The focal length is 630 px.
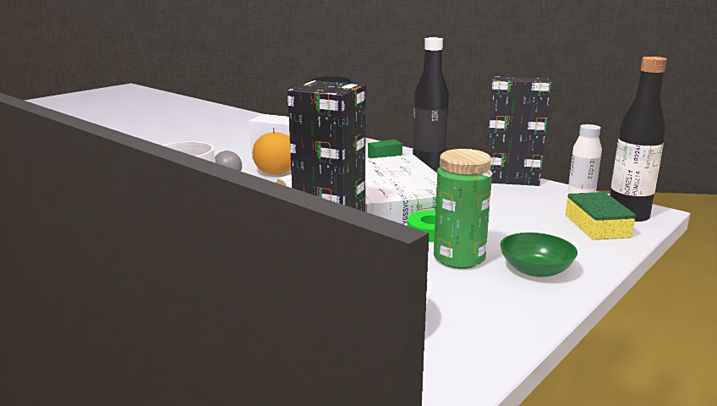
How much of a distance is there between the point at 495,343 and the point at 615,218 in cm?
32.7

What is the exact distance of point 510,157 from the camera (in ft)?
3.462

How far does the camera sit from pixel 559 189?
1048 millimetres

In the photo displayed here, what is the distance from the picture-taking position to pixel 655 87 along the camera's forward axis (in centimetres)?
86.5

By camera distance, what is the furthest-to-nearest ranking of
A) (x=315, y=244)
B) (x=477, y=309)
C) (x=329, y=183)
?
(x=329, y=183) > (x=477, y=309) > (x=315, y=244)

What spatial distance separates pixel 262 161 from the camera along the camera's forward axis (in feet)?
3.566

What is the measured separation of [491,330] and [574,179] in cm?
44.5

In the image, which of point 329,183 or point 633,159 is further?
point 633,159

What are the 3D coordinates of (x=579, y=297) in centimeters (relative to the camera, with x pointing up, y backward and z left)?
(-10.8, -72.0, -25.2)

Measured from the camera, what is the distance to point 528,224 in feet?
2.997

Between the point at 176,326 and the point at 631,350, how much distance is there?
1.804 meters

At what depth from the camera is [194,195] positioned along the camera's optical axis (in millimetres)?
497

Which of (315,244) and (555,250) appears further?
(555,250)

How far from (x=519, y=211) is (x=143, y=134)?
2.778 feet

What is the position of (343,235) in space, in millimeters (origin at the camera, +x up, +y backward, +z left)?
(-20, -395, 9)

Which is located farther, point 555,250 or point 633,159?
point 633,159

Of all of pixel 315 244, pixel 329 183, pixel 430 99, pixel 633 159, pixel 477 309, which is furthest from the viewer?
pixel 430 99

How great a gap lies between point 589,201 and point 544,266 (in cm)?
21.7

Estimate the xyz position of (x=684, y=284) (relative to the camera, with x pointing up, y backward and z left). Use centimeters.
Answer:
(-31.2, -241.4, -124.7)

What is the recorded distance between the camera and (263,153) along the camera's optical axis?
3.549 feet

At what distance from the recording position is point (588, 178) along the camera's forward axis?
1.001 m

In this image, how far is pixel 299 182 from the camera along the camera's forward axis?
79.6 cm

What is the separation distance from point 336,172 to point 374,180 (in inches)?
8.46
